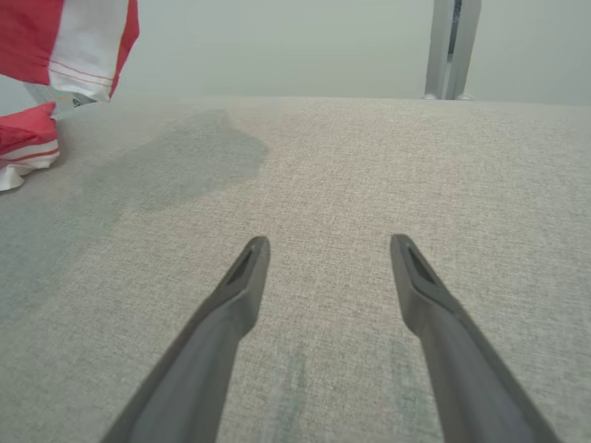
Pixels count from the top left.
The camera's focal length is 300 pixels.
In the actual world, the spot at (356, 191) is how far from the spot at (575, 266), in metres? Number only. 0.138
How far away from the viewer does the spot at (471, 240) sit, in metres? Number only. 0.175
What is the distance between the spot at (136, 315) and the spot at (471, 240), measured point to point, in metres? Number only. 0.206
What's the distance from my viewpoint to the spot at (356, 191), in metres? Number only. 0.223
